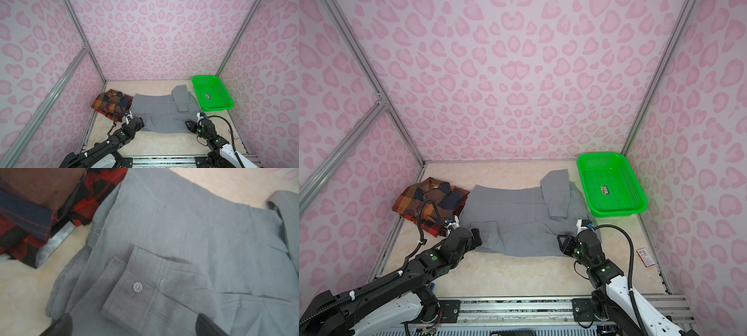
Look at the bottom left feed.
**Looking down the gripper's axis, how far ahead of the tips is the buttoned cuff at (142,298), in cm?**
approximately 5.8cm

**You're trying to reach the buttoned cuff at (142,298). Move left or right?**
right

